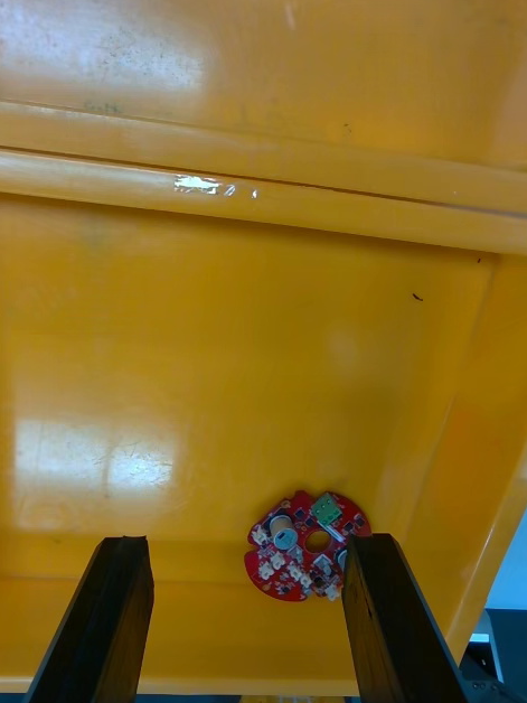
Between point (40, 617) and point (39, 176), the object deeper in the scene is point (40, 617).
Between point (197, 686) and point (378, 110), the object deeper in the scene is point (197, 686).
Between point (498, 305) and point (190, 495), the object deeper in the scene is point (190, 495).
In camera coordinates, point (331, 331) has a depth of 25.9 centimetres.
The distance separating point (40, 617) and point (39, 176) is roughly 29.2 centimetres.
